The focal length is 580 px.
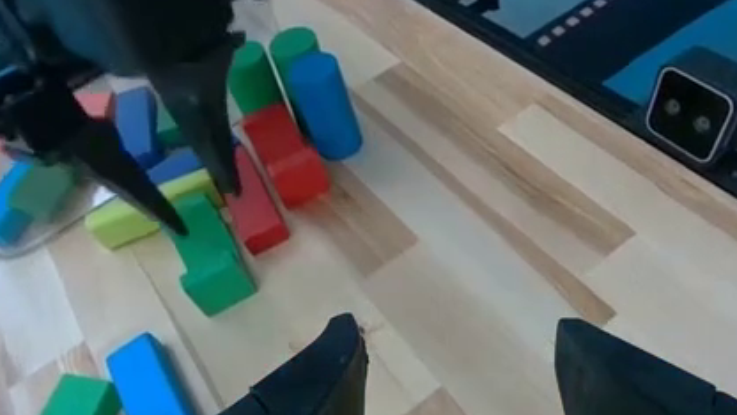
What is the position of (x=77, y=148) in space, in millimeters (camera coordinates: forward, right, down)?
(227, -110, -22)

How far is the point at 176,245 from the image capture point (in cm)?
31.8

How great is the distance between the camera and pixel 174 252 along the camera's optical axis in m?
0.346

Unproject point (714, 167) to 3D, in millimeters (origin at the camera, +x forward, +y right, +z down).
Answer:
(297, 186, -22)

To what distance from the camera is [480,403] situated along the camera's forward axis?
0.249 meters

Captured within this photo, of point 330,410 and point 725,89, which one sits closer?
point 330,410

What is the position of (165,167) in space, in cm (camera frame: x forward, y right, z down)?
(37.4, -12.7, -2.4)

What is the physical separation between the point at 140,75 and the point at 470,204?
0.627 feet

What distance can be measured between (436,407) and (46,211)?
284 millimetres

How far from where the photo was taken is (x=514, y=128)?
1.167 feet

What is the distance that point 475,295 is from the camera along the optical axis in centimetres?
28.6

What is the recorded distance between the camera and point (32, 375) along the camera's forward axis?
12.19 inches

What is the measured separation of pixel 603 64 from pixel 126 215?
1.483 metres

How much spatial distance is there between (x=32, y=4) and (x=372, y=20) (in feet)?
0.968

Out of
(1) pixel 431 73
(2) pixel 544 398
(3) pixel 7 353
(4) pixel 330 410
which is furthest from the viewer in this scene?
(1) pixel 431 73

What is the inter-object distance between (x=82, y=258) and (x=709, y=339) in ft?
1.142

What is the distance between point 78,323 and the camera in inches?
12.83

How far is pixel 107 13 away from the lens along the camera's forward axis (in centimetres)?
17.5

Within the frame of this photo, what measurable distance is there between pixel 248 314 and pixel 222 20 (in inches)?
6.23

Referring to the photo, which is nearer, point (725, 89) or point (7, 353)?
point (725, 89)

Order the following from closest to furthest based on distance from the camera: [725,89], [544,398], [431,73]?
[544,398] < [725,89] < [431,73]

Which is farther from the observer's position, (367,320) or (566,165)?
(566,165)

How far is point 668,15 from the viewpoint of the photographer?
1625 mm
